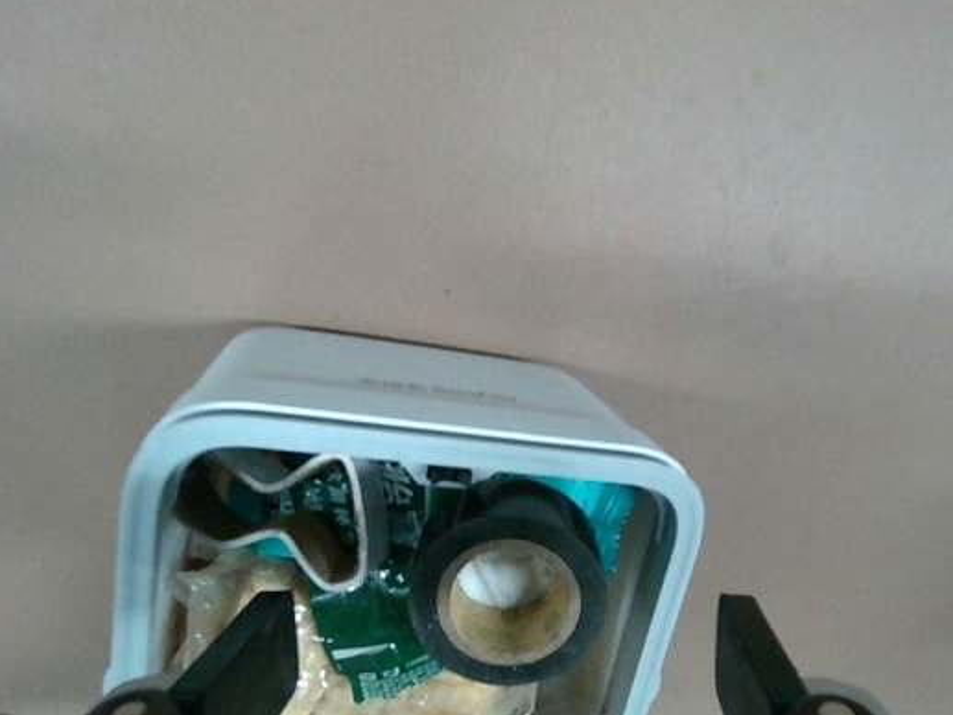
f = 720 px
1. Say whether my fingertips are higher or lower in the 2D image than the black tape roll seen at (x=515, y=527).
lower
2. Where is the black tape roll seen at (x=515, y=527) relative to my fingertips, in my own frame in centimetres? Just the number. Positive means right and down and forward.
0, -2, 2
